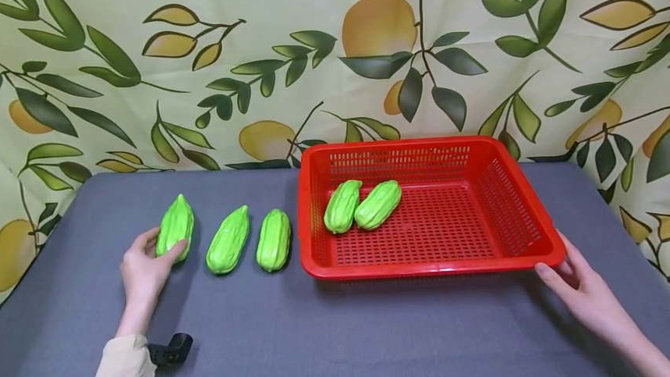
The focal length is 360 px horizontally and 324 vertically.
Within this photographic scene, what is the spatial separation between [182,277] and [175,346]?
0.140m

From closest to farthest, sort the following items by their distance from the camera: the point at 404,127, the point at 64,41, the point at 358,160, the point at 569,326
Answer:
the point at 64,41
the point at 569,326
the point at 404,127
the point at 358,160

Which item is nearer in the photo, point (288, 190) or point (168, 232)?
point (168, 232)

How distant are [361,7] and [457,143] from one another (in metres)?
0.337

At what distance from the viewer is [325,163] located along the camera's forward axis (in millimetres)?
651

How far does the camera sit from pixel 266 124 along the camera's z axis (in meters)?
0.644

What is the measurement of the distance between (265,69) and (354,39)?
0.145 meters

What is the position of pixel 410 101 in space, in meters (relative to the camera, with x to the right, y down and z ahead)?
(0.127, -0.164, 0.601)

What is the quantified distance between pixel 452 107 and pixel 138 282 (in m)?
0.563

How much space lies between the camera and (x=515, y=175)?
57.5 centimetres

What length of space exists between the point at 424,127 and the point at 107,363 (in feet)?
1.930

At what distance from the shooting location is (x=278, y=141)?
0.682 meters

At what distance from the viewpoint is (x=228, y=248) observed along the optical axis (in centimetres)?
57.7

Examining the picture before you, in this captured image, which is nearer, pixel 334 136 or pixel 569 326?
pixel 569 326

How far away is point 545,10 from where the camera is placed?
1.562 ft

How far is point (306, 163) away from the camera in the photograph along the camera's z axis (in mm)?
617

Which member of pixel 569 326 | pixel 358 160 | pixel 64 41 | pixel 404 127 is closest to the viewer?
pixel 64 41

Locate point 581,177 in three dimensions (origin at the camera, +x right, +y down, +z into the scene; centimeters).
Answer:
(45.8, -2.3, 68.8)

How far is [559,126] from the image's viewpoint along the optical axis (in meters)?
0.628

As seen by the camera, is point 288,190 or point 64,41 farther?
point 288,190

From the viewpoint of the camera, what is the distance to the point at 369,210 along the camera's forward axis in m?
0.610

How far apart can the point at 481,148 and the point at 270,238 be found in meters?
0.401

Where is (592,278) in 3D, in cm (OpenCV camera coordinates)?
(30.5, 11.7, 45.1)
